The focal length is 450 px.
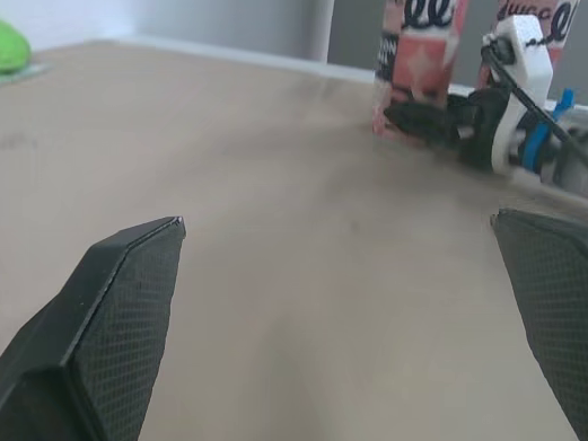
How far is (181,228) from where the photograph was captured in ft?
0.336

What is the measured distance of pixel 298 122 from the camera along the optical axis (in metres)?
0.496

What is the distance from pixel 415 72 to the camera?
1.321 ft

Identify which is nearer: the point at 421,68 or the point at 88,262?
the point at 88,262

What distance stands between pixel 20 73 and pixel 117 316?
2.099 ft

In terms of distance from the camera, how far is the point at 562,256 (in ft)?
0.245

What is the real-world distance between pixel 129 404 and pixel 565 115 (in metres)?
0.348

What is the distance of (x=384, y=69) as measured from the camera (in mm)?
418

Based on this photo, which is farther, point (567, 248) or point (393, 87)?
point (393, 87)

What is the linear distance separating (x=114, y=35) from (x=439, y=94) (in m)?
0.634

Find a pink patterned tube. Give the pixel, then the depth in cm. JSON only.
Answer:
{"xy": [426, 51], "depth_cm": 39.3}

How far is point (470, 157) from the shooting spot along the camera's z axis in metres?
0.379

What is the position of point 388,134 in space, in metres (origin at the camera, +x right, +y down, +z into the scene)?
(0.094, -0.085, 0.439)

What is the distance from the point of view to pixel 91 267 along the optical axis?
69 mm

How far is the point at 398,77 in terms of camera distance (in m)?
0.410

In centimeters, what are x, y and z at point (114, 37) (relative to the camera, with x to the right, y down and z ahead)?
(-32.3, -32.9, 79.3)

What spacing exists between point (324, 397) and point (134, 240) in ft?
0.441

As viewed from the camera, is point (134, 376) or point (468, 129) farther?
point (468, 129)
